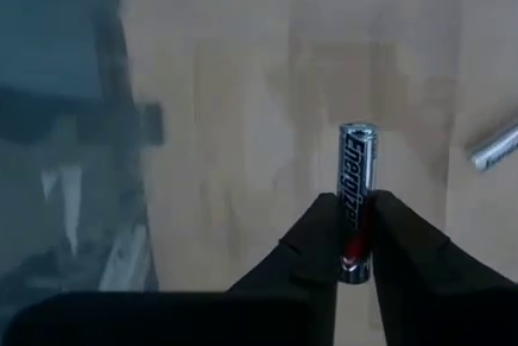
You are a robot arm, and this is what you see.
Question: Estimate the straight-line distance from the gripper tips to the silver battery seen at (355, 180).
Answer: 1.6 centimetres in a straight line.

